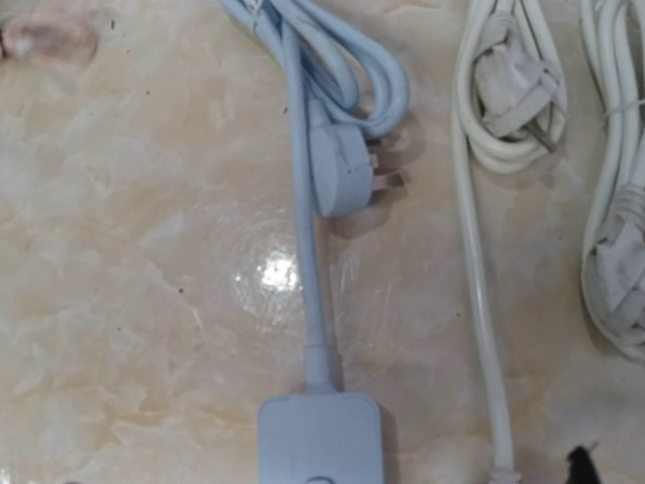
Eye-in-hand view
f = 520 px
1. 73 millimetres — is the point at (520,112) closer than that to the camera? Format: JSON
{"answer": false}
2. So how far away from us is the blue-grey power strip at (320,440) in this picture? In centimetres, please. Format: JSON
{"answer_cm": 17.1}
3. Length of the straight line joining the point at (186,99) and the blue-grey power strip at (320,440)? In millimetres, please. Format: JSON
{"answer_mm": 170}
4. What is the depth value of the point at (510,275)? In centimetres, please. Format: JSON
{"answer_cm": 20.4}
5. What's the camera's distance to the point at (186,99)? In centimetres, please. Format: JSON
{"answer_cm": 24.4}
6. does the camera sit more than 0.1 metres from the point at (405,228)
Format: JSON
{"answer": true}
